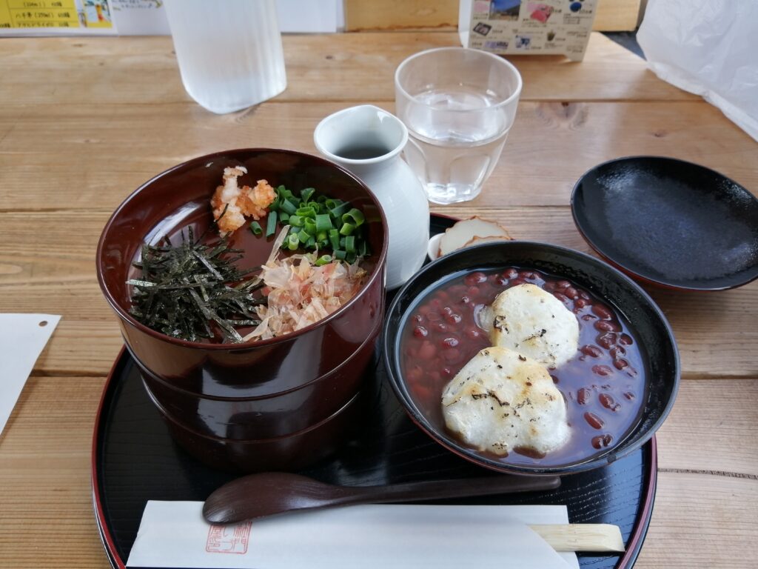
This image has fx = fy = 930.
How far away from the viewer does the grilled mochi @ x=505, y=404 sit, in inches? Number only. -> 15.9
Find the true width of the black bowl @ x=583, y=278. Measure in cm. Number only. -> 14.2
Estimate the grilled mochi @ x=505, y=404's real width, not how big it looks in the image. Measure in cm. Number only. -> 5.6
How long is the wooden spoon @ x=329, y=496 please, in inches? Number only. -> 6.0
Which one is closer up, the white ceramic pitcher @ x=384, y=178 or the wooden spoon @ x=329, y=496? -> wooden spoon
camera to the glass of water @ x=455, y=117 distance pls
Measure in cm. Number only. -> 55.4
